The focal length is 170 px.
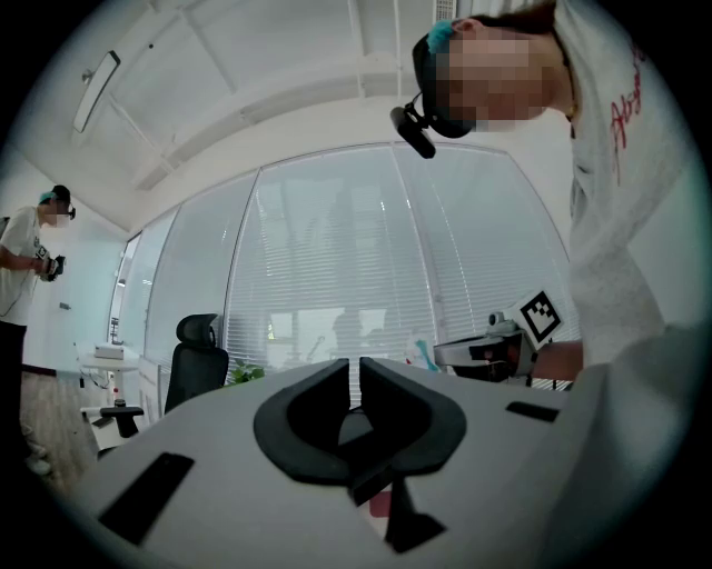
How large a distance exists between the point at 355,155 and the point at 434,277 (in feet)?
3.406

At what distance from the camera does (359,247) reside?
846 millimetres

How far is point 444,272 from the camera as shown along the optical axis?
75.5 centimetres

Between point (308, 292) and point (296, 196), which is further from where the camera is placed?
point (296, 196)

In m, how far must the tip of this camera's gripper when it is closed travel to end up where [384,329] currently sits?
0.638

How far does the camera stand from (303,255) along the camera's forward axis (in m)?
0.872

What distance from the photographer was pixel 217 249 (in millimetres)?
958

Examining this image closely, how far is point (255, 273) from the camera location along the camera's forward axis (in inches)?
34.38

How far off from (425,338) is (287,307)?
66.6cm

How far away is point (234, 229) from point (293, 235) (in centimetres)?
49.2

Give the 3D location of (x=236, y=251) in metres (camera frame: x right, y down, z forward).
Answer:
(-0.756, -0.187, 0.930)

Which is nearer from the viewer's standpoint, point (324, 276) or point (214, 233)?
point (324, 276)

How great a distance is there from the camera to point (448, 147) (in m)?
1.024

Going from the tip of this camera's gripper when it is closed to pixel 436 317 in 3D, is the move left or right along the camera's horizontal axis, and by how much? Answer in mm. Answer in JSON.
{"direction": "right", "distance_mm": 355}

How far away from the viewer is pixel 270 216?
38.62 inches

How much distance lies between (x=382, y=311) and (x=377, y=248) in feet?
1.041

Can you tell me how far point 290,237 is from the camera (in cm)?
91.4

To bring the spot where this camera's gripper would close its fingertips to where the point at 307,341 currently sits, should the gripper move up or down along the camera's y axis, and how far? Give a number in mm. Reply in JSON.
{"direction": "down", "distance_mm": 230}

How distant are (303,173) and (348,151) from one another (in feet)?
1.276

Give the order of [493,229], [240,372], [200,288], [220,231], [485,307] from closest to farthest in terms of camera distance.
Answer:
[240,372], [485,307], [493,229], [200,288], [220,231]

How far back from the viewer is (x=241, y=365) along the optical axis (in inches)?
25.56

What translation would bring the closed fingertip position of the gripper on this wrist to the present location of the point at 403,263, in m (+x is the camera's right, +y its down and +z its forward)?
(0.223, -0.137, 0.683)

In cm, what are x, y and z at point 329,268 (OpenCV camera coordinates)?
(-12.9, -6.4, 83.3)

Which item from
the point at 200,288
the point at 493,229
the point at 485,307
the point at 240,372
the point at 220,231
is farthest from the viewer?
the point at 220,231

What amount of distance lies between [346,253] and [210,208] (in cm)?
132.1

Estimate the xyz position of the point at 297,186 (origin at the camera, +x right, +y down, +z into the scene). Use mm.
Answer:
(-399, -656, 1035)
